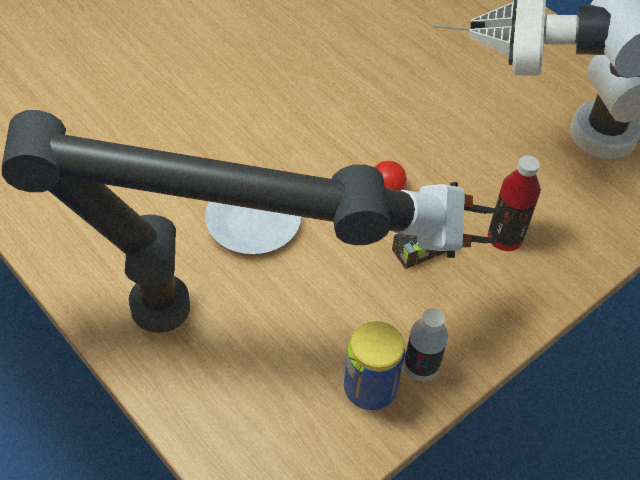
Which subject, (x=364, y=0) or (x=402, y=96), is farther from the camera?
(x=364, y=0)

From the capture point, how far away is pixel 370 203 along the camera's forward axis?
1.09 metres

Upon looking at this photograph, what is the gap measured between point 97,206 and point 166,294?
212 millimetres

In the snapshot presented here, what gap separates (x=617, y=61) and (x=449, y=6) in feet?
2.07

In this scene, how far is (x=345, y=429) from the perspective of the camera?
1.29 m

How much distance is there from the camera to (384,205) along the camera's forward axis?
1.10m

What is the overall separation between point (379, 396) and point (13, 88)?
2.915 feet

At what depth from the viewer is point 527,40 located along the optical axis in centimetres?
129.3

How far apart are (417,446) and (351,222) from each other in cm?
36.9

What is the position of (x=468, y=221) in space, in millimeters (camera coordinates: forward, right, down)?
(1525, 243, -30)

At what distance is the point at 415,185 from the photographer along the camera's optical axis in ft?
5.14

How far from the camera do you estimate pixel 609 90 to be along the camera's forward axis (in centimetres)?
152.4

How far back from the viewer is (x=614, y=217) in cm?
154.3

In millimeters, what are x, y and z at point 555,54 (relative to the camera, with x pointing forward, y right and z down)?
(1784, 450, -355)

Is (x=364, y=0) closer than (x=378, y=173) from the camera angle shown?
No

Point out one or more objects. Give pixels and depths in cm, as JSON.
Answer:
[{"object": "bottle", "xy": [426, 346], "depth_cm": 126.9}]

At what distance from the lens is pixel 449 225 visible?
1.20 meters
